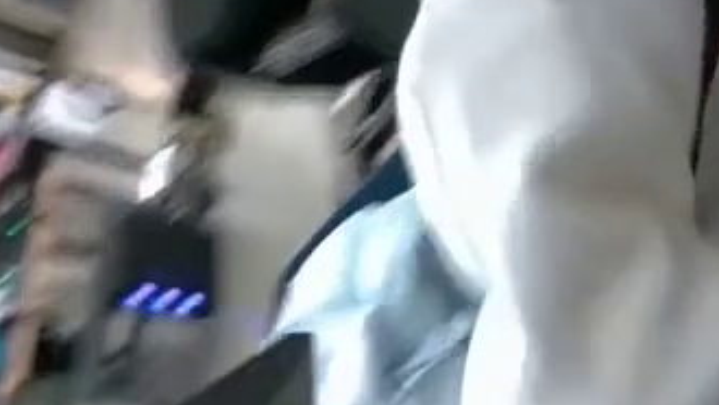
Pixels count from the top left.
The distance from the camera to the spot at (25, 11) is 416 centimeters.
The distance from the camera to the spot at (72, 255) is 383 centimeters.
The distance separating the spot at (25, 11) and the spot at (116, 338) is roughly 190 centimeters.
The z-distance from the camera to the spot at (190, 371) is 375 centimeters.
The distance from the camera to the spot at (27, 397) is 347 centimeters.
